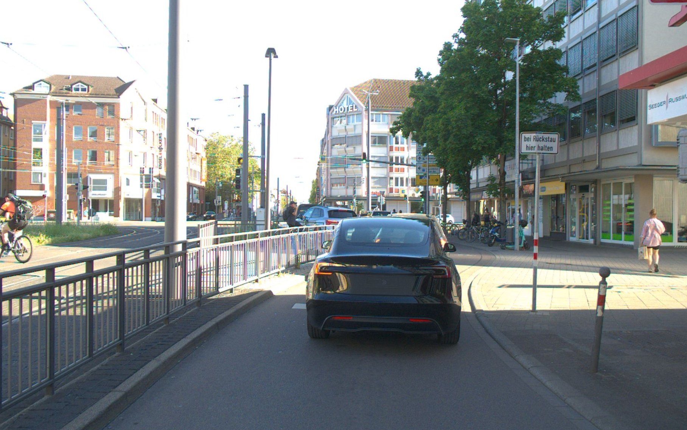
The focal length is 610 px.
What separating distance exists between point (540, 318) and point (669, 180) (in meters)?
24.6

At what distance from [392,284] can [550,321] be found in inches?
124

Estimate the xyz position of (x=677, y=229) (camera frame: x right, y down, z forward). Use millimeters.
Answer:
(14088, 587, 25719)

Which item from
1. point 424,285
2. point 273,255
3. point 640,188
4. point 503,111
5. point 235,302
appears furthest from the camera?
point 503,111

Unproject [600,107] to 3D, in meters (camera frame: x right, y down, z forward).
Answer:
(12.34, -4.92, 29.31)

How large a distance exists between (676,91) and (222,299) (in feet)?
24.0

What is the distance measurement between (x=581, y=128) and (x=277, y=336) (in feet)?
90.6

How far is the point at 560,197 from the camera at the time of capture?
36501 millimetres

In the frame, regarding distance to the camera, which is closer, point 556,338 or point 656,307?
point 556,338

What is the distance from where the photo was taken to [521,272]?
15604 mm

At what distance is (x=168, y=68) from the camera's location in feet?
32.1

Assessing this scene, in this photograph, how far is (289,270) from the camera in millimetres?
13604

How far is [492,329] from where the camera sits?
318 inches

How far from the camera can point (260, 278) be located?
11.7 m

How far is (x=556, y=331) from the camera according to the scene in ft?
25.5

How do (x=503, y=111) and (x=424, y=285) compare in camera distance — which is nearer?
(x=424, y=285)

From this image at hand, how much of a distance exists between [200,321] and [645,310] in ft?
21.8

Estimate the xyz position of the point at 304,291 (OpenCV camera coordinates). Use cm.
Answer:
(-73, 137, 1152)

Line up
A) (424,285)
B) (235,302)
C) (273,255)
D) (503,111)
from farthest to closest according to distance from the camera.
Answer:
(503,111) → (273,255) → (235,302) → (424,285)

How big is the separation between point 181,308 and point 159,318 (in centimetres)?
77

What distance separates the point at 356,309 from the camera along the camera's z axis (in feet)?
21.8

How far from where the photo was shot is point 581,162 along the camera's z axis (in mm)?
31585

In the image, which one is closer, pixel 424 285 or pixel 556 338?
pixel 424 285
